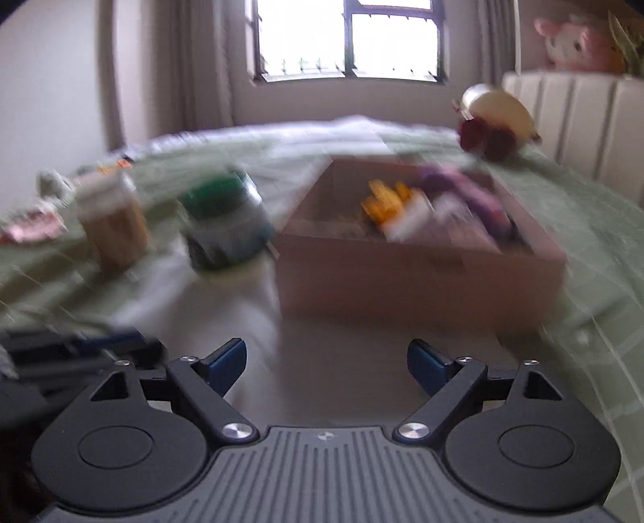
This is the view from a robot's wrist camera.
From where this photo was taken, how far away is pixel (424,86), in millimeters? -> Around 1690 mm
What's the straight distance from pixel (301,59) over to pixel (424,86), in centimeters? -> Around 88.7 cm
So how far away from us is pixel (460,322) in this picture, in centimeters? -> Around 18.6 cm
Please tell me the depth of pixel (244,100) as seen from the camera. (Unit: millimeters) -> Around 1878 mm
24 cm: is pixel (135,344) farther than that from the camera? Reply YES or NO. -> NO
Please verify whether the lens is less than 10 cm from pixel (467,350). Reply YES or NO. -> NO
